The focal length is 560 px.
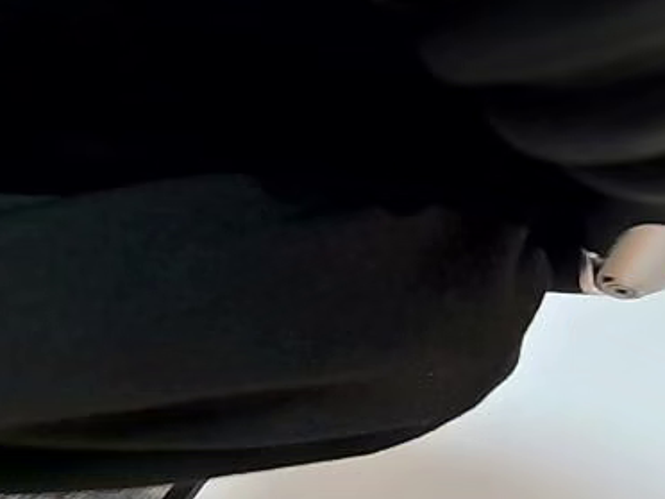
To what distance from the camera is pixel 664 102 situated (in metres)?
0.059

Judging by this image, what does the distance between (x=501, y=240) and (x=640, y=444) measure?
44.0cm

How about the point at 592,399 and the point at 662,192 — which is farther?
the point at 592,399

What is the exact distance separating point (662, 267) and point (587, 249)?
13mm

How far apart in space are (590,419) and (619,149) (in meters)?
0.479

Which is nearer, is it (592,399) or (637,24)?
(637,24)

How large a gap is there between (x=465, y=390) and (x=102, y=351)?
0.182ft

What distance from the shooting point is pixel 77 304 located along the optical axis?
2.69 inches

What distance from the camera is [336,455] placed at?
0.091 m

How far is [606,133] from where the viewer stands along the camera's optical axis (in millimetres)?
65

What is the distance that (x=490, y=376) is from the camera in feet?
0.305

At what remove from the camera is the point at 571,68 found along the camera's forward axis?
2.34 inches

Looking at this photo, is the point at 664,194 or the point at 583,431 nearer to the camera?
the point at 664,194

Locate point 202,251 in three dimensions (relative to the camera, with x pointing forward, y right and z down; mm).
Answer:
(73, -16, 1)

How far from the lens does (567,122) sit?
67 mm

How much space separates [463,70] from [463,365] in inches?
1.76

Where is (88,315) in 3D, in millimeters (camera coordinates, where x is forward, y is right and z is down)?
(69, -28, 8)

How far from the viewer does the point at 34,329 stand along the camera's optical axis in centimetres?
6.8

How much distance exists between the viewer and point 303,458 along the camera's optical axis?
9.0 cm

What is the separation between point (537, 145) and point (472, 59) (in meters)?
0.015

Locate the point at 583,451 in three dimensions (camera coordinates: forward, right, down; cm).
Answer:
(44.8, 21.7, 17.4)
